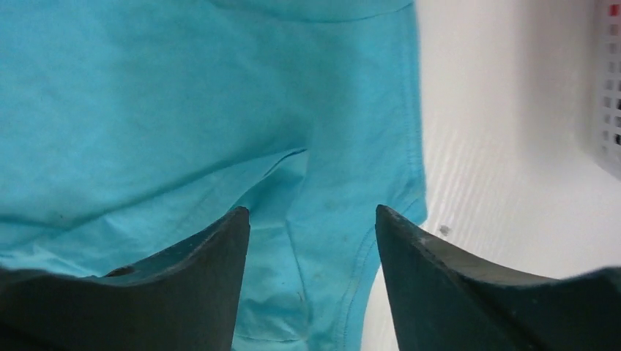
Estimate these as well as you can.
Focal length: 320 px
From the look of it, the point at (506, 254) is twenty-five centimetres from the camera.
The point at (279, 278) sits twenty-five centimetres from the camera.
The scene depth at the point at (387, 268) is thirteen centimetres.
